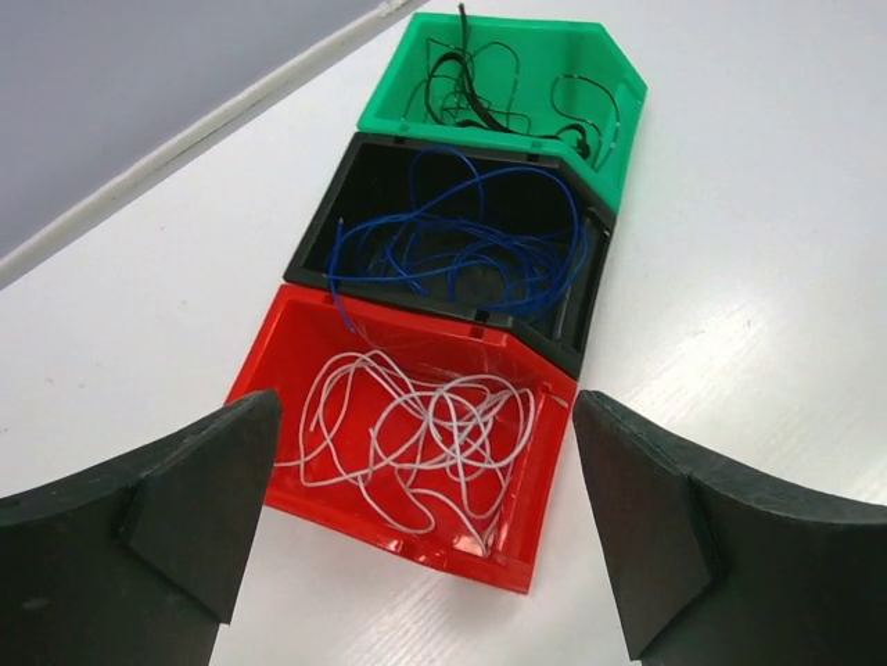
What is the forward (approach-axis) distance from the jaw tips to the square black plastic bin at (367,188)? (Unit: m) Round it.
Roughly 0.23 meters ahead of the tips.

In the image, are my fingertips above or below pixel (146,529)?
In the image, the fingertips are above pixel (146,529).

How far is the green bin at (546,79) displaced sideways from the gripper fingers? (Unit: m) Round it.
Best guess: 0.08 meters to the right.

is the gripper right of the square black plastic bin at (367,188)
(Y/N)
Y

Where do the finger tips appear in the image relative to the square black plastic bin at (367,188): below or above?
The finger tips appear below the square black plastic bin at (367,188) in the image.

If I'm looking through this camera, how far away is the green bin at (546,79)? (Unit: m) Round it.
0.41 meters, roughly.

